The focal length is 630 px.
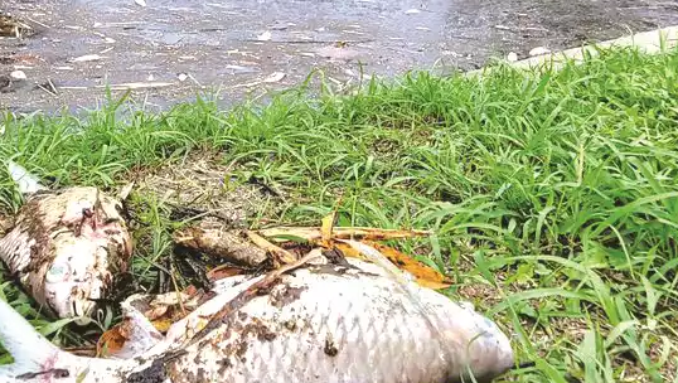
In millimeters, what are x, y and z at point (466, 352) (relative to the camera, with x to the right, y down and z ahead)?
(251, 321, 1425)

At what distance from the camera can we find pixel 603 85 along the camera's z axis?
2943 mm

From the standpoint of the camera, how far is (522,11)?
5.03 metres

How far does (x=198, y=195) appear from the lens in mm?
2161

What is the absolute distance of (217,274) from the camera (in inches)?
68.6

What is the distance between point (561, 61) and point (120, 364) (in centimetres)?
303

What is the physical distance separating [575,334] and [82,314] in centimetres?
119

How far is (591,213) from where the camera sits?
202 cm

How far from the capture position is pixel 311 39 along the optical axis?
4.15 metres

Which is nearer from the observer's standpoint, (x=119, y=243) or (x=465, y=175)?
(x=119, y=243)

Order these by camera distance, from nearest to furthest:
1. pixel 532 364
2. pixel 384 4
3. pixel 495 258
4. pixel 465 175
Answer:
1. pixel 532 364
2. pixel 495 258
3. pixel 465 175
4. pixel 384 4

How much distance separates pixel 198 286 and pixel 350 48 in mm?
2677

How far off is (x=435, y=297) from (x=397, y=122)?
1.40 m

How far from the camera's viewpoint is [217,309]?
4.86ft

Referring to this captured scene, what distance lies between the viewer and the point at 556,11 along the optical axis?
5092 millimetres

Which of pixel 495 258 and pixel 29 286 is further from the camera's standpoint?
pixel 495 258

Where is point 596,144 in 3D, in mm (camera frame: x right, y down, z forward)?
(878, -183, 2353)

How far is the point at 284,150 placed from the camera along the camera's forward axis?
2427 mm

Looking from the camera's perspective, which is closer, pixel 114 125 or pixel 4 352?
pixel 4 352

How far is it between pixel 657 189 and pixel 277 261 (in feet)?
3.88

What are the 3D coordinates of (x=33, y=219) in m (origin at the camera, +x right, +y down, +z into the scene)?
(-0.88, 0.08, 1.74)

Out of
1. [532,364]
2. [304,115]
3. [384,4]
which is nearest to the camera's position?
[532,364]

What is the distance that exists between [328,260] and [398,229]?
14.7 inches
